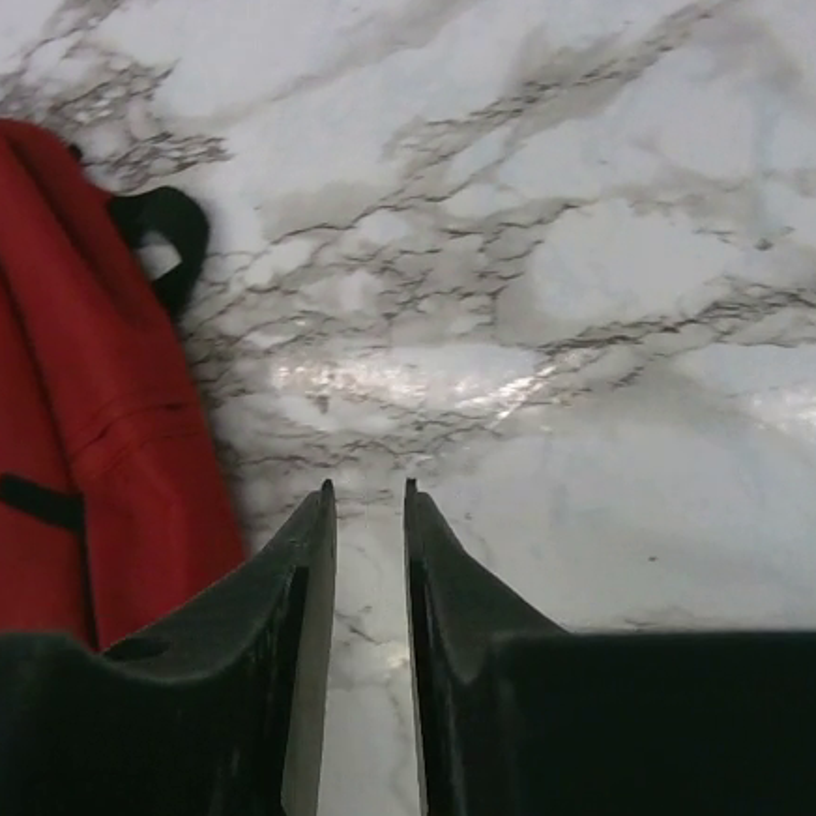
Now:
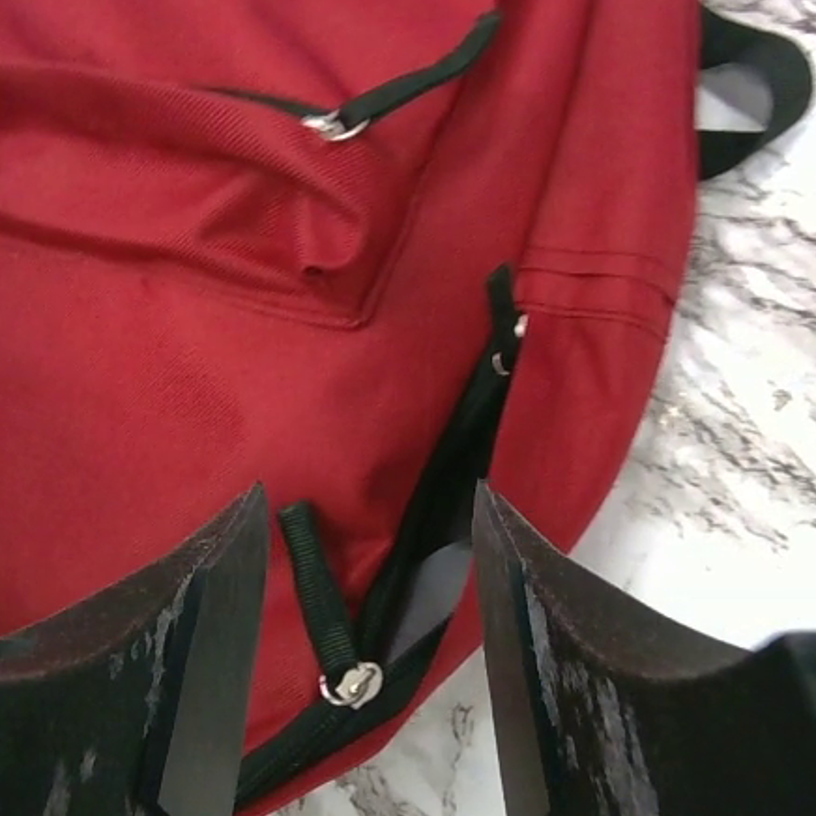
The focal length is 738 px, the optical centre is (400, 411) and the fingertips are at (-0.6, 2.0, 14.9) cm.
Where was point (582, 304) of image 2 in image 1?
[113, 452]
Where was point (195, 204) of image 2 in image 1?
out of view
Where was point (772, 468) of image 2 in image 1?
[349, 452]
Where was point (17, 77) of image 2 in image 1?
out of view
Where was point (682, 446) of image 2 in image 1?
[291, 481]
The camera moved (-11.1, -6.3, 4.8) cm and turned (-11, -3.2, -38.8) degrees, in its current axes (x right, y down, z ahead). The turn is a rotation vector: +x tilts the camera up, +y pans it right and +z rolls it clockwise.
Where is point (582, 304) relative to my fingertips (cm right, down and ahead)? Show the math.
In image 1: (113, 452)
Lens distortion: small
Without the rotation = (113, 452) rotated by (11, 3.2, 38.8) degrees = (233, 142)
Disparity in x = 233 − 582 = -349 px
Pixels from centre = 233 − 400 = -167 px
Depth = (focal length × move right − pixels from centre × move ahead) / disparity = (738 × (-11.1) − (-167) × 4.8) / (-349) = (-8191.8 − (-801.6)) / (-349) = -7390.2 / (-349) = 21.2 cm
Right of the camera = (x − centre x) × depth / focal length = (582 − 400) × 21.2 / 738 = 5.2 cm
Down from the camera = (y − centre y) × depth / focal length = (304 − 411) × 21.2 / 738 = -3.1 cm
Offset = (right, down, depth) − fingertips = (5.2, -3.1, 21.2) − (-0.6, 2.0, 14.9) = (5.8, -5.1, 6.3) cm
Between the fingers? no
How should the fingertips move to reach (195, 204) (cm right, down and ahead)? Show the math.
In image 1: out of view, so can't triangulate
Estimated depth ≈ 20.7 cm
Right of the camera = (x − centre x) × depth / focal length = (195 − 400) × 20.7 / 738 = -5.8 cm
Down from the camera = (y − centre y) × depth / focal length = (204 − 411) × 20.7 / 738 = -5.8 cm
Offset = (right, down, depth) − fingertips = (-5.8, -5.8, 20.7) − (-0.6, 2.0, 14.9) = (-5.2, -7.8, 5.8) cm
Between the fingers? no
